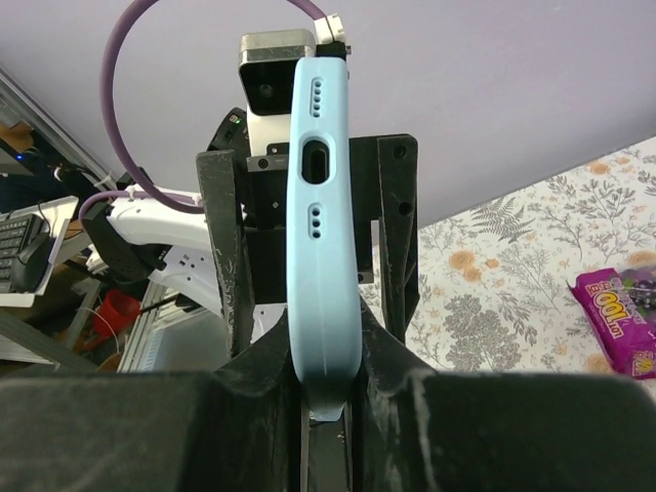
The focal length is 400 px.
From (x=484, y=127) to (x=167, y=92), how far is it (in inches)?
22.34

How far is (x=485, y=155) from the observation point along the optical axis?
0.78m

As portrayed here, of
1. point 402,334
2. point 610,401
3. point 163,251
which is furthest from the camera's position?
point 163,251

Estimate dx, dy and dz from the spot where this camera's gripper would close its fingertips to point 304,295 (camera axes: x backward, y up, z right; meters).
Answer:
(0.068, 0.010, -0.004)

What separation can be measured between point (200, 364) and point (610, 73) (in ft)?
3.14

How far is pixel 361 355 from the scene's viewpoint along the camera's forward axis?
0.281 feet

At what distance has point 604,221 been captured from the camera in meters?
0.65

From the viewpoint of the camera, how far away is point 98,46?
0.62m

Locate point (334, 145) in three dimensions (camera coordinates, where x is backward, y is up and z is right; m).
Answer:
(-0.096, 0.025, 0.001)

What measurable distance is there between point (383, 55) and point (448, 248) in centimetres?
35.9

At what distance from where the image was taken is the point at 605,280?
509 mm

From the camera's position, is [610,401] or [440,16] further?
[440,16]

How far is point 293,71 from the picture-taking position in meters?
0.21

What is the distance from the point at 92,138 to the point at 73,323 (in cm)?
223.0

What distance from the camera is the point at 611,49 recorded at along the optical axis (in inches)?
26.02

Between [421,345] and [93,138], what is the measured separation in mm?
680

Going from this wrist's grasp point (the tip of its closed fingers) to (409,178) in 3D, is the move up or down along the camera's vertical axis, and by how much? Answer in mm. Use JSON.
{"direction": "up", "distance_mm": 58}

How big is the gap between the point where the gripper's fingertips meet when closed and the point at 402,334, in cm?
5.8

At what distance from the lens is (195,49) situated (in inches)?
24.71

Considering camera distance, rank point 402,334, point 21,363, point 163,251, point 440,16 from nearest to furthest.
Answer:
point 402,334, point 163,251, point 440,16, point 21,363

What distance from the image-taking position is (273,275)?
0.25 meters

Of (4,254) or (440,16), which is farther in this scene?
(4,254)

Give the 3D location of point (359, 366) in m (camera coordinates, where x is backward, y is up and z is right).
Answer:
(-0.083, -0.024, 0.006)

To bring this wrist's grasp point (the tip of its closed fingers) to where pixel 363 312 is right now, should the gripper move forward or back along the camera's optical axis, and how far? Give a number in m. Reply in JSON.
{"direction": "back", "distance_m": 0.031}

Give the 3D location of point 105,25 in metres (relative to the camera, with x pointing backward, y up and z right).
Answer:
(-0.596, 0.338, -0.341)

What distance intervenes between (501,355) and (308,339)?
0.57m

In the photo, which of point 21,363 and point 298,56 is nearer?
point 298,56
